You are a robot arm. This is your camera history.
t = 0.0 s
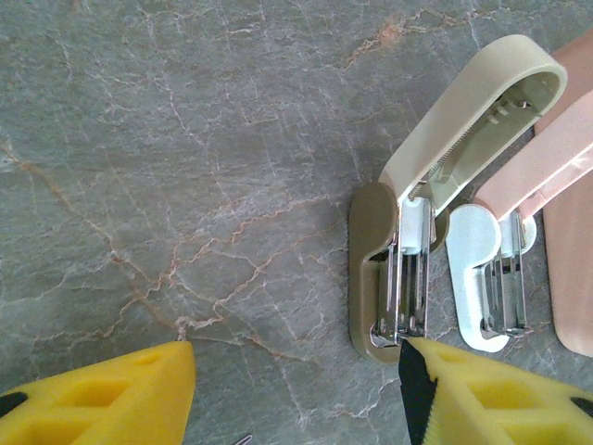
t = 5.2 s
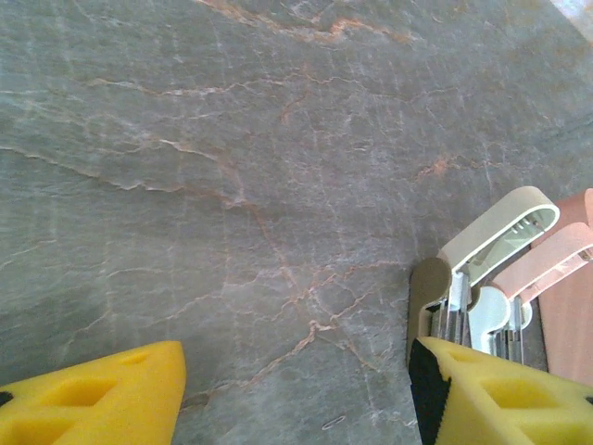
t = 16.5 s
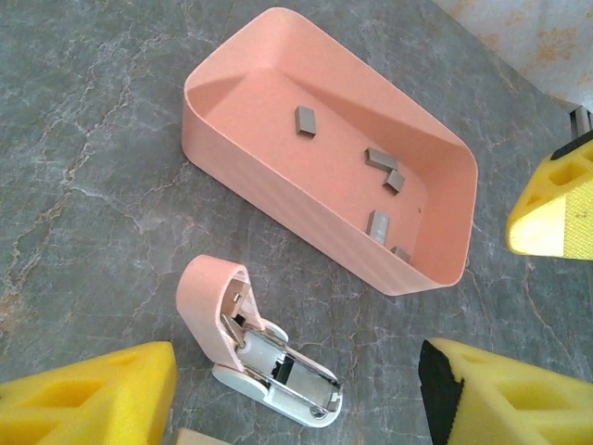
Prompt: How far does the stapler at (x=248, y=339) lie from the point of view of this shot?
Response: 15.8 cm.

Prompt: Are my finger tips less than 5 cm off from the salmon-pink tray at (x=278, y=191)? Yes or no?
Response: No.

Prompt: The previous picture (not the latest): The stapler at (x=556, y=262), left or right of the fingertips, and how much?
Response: Right: 13.8 cm.

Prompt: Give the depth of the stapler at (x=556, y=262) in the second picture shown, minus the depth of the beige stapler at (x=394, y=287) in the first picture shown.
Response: 6.6 cm.

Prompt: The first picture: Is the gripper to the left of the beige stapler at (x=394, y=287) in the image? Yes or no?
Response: Yes.

